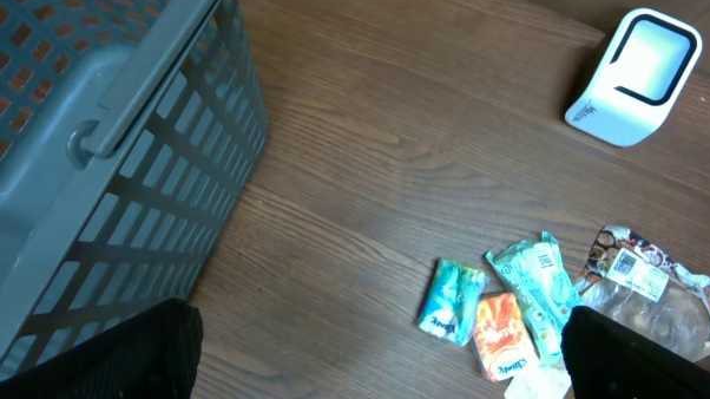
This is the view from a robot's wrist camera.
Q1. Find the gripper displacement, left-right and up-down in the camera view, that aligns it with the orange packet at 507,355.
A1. 5.0 inches right / 9.4 inches down

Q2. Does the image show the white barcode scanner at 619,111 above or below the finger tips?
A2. above

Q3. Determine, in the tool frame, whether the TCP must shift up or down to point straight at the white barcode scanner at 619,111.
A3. down

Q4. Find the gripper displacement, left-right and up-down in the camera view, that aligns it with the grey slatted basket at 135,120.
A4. 4.1 inches left / 1.0 inches up

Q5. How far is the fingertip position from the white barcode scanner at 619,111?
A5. 16.8 inches

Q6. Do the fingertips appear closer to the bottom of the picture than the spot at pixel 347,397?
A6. no

